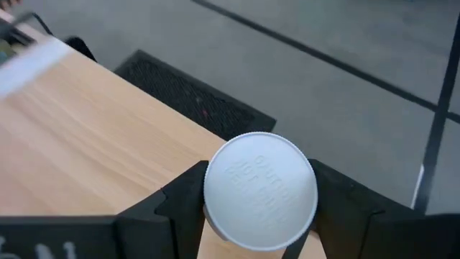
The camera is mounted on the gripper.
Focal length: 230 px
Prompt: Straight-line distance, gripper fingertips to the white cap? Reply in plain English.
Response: I estimate 28 millimeters.

